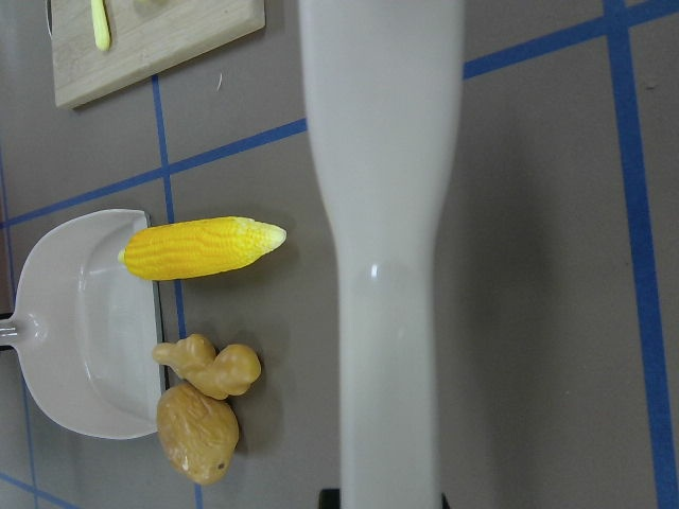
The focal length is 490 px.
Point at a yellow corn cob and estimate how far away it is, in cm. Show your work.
Pixel: (220, 244)
Edge pixels: (198, 219), (206, 275)
Apparent size = sqrt((206 - 198)**2 + (275 - 219)**2) = 57 px
Actual size ~ 4.6 cm
Depth = focal length * actual size / apparent size = 490 * 4.6 / 57 = 39.5 cm
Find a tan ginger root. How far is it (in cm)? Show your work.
Pixel: (223, 375)
Edge pixels: (199, 390), (210, 345)
Apparent size = sqrt((210 - 199)**2 + (390 - 345)**2) = 46 px
Actual size ~ 4.0 cm
Depth = focal length * actual size / apparent size = 490 * 4.0 / 46 = 42.6 cm
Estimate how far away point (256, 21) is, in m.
0.391
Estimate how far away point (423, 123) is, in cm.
12.7
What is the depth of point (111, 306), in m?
0.553
